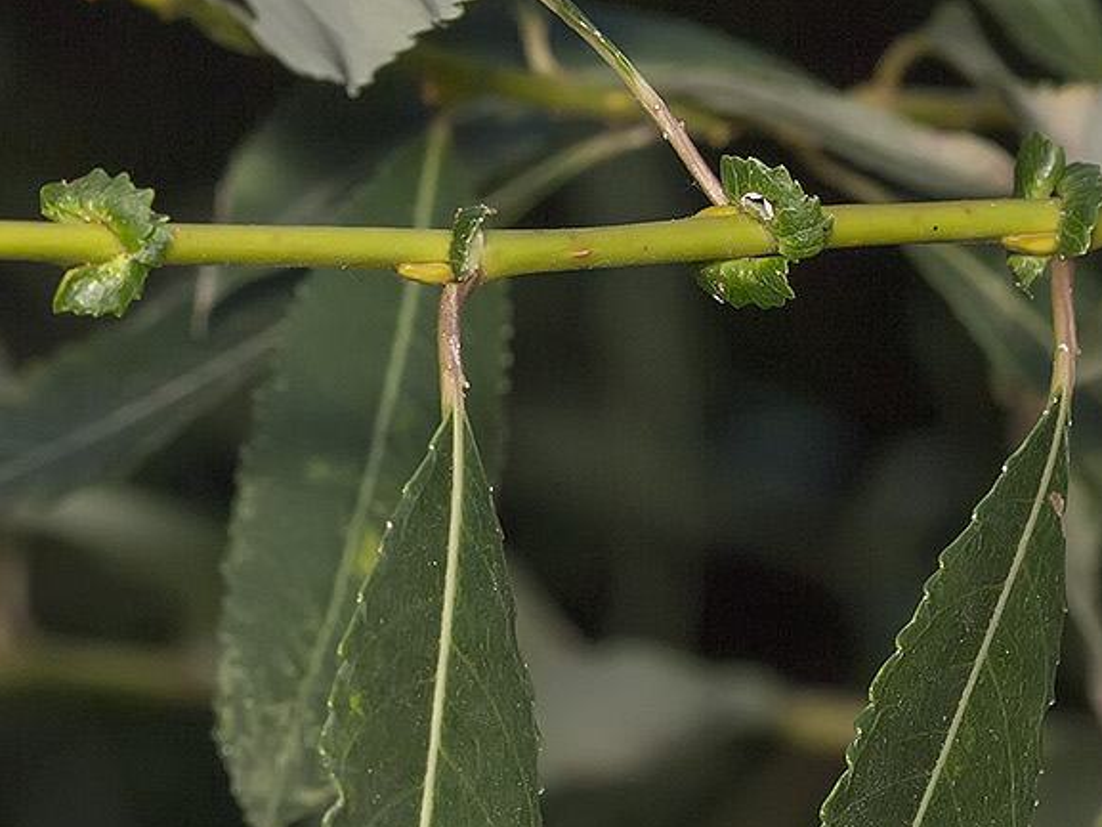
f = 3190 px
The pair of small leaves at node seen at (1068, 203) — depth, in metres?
0.229 m
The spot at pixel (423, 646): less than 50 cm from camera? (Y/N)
Y
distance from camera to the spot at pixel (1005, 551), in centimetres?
23.0 cm
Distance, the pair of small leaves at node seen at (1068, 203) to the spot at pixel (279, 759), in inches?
3.0 in
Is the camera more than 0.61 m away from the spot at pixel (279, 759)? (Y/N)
N
